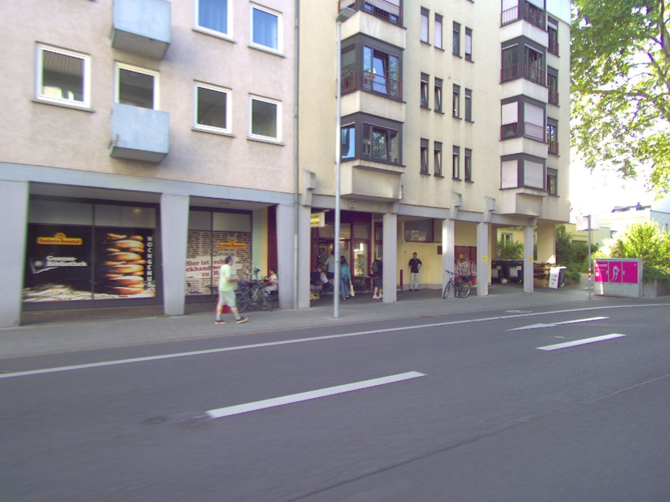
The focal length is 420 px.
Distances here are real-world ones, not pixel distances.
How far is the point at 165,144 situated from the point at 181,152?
1049 mm

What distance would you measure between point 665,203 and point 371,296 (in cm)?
6328

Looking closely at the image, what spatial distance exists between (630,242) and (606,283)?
3036 mm

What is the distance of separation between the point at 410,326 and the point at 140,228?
9.77 metres

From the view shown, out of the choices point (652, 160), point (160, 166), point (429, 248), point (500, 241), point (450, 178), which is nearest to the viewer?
point (160, 166)

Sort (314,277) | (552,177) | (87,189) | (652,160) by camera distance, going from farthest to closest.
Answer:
(652,160)
(552,177)
(314,277)
(87,189)

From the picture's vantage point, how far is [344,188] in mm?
14411

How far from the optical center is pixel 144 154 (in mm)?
11189

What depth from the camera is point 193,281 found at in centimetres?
1506

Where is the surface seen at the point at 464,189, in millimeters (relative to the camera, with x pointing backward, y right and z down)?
(-18828, 5834, -2649)

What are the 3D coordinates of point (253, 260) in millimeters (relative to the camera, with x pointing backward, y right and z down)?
(-16265, -3188, 365)

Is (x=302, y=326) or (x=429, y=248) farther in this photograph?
(x=429, y=248)

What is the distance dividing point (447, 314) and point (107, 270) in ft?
35.5

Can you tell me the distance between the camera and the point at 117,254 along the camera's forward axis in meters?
13.7

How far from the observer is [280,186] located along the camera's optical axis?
13.7 metres

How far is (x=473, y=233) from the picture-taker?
2291 centimetres

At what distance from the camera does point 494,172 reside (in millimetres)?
20028

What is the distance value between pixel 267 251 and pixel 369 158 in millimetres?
5428

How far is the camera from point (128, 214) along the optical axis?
544 inches

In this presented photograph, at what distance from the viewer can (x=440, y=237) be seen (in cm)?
1820

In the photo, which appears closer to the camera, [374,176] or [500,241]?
[374,176]

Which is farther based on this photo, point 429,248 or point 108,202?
point 429,248

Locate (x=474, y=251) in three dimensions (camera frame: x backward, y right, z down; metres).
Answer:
(-19.54, 6.52, 0.01)
